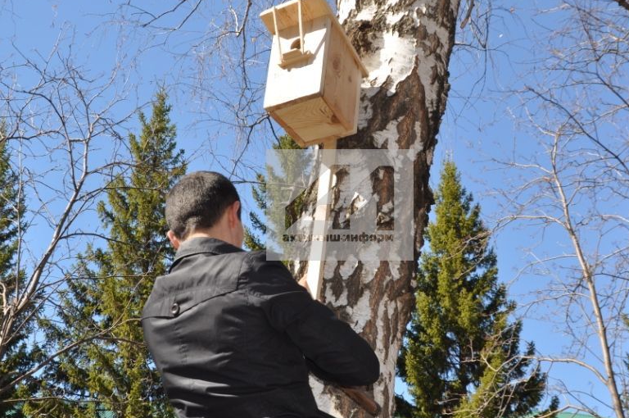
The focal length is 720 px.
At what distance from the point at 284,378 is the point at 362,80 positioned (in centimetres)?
121

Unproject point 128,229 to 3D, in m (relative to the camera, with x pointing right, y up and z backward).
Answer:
(-3.68, -0.41, -14.37)

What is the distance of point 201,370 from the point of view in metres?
1.63

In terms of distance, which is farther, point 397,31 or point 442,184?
point 442,184

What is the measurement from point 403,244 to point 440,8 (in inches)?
36.9

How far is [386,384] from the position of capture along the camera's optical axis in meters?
2.06

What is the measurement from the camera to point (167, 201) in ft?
6.39

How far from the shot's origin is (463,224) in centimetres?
1508

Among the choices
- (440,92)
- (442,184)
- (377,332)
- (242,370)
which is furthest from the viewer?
(442,184)

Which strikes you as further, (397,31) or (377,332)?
(397,31)

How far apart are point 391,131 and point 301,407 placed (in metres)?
1.02

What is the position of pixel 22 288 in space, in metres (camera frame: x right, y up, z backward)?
(-2.98, -0.81, -7.46)

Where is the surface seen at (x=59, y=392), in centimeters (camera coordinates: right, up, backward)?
(-327, -235, -936)

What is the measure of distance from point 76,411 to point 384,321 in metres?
10.4

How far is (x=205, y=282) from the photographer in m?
1.66

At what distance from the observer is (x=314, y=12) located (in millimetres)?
2365

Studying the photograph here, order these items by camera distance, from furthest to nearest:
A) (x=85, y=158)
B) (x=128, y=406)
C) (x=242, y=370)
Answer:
(x=128, y=406), (x=85, y=158), (x=242, y=370)

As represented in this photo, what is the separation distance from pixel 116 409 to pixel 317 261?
7.83 metres

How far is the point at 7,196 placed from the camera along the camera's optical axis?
27.8ft

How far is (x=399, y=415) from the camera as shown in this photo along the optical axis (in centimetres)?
1382

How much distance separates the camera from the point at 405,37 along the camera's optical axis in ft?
8.11

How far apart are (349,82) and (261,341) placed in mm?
1049

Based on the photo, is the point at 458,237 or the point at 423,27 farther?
the point at 458,237
